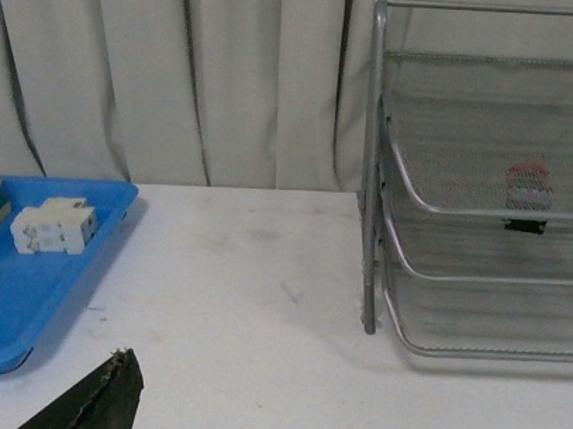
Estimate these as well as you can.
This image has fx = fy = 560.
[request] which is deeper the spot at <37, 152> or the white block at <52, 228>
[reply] spot at <37, 152>
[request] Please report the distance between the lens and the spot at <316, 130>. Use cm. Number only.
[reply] 68.8
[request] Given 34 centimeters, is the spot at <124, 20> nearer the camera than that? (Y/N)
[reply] N
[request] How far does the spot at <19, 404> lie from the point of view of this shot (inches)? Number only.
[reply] 16.7
